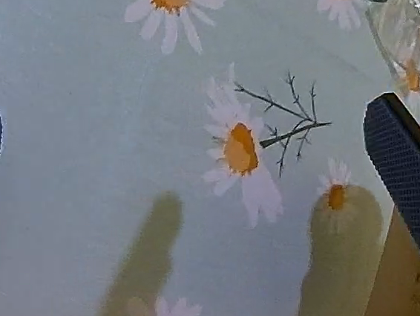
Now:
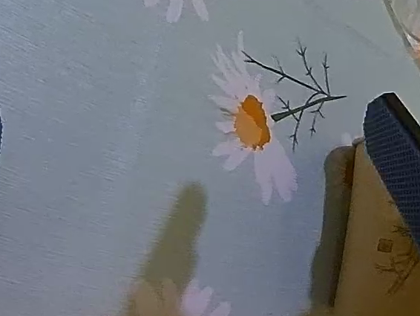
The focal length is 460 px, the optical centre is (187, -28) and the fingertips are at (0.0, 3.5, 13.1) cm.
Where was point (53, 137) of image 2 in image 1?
[49, 162]
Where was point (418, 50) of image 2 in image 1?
[403, 76]
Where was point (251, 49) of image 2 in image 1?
[242, 79]
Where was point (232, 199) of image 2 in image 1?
[220, 222]
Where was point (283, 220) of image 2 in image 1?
[269, 242]
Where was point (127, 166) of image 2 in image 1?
[117, 190]
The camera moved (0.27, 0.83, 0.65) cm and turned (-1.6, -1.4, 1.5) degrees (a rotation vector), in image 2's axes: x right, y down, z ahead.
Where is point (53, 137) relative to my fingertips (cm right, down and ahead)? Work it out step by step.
Same point in image 1: (49, 162)
Lens distortion: too large to triangulate
Estimated depth ≈ 13.3 cm
Right of the camera ≈ -4.2 cm
Down from the camera ≈ 5.2 cm
From the fingertips = (right, down, depth) - fingertips = (-4.2, 5.2, 13.3) - (0.0, 3.5, 13.1) = (-4.2, 1.7, 0.2) cm
Between the fingers? maybe
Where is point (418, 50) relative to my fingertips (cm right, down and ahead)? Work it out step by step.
Same point in image 1: (403, 76)
Lens distortion: too large to triangulate
Estimated depth ≈ 29.1 cm
Right of the camera ≈ 16.2 cm
Down from the camera ≈ 5.4 cm
From the fingertips = (right, down, depth) - fingertips = (16.2, 5.4, 29.1) - (0.0, 3.5, 13.1) = (16.2, 1.9, 16.0) cm
Between the fingers? no
